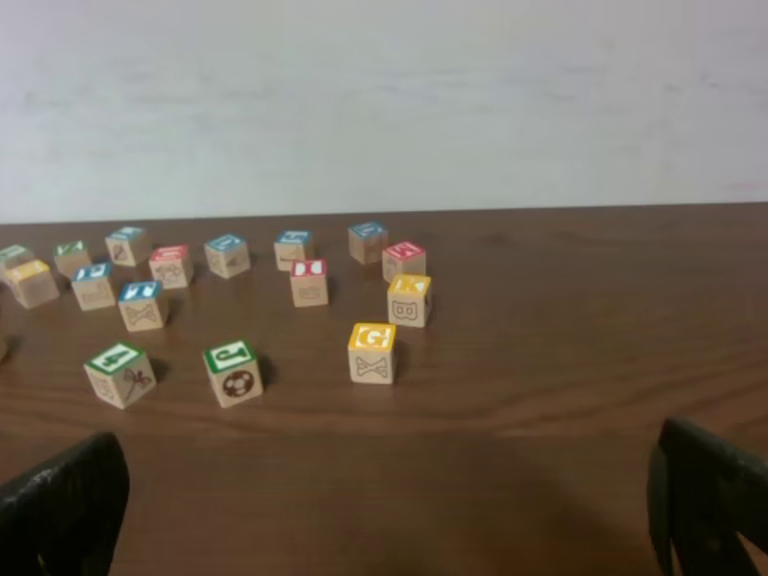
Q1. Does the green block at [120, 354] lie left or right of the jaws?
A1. left

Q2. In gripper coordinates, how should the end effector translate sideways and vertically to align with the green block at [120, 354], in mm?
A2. 180 to the left; 120 down

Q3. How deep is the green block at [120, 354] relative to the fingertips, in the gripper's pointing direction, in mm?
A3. 231

